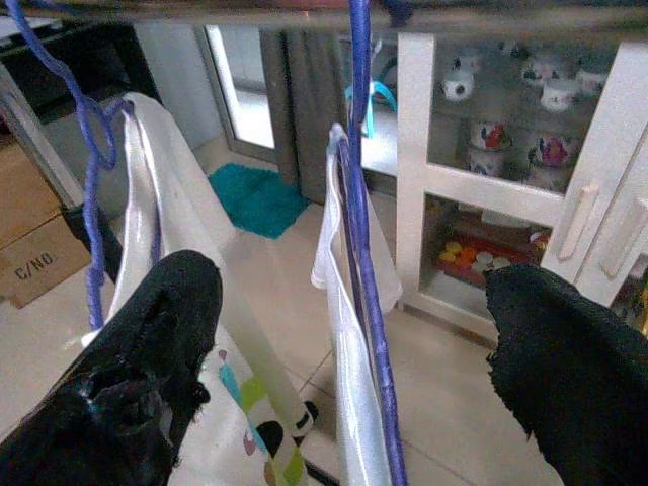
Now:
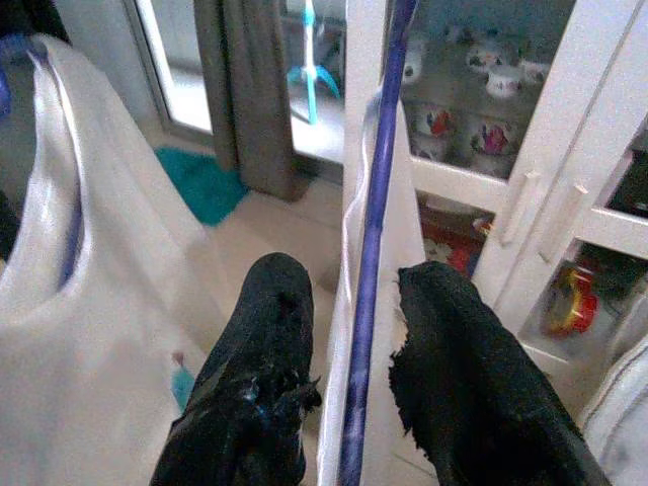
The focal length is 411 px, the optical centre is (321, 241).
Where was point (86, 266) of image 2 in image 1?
hidden
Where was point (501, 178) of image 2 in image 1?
[558, 192]
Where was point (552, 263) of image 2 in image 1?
[617, 280]
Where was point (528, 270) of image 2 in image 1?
[590, 286]
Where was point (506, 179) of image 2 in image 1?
[563, 194]
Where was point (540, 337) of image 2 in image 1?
hidden
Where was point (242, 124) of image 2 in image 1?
[302, 141]
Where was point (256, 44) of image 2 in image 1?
[315, 66]
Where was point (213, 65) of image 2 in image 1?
[276, 89]
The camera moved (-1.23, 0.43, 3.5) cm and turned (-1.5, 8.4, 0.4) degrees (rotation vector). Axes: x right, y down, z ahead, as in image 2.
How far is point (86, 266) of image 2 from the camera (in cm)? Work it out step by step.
In image 1: hidden, so can't triangulate
Depth by eye ≈ 24.0 cm
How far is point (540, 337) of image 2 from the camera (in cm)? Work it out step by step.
In image 1: hidden, so can't triangulate
Depth by eye ≈ 85.0 cm
